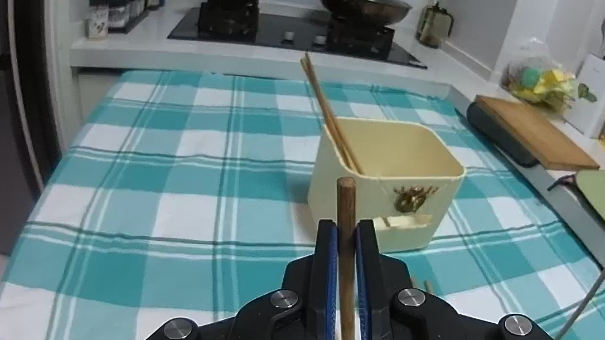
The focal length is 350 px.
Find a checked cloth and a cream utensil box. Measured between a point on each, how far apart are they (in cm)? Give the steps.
Checked cloth: pixel (173, 207), depth ≈ 39.8 cm
Cream utensil box: pixel (411, 182), depth ≈ 36.1 cm
Offset in the image plane ≈ 29.4 cm
Depth offset = 39.8 - 36.1 = 3.7 cm
Straight-line distance = √(offset in the image plane² + depth offset²) = √(29.4² + 3.7²) = 29.6 cm
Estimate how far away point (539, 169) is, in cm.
61.6
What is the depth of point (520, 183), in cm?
66.0
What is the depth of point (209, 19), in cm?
89.4
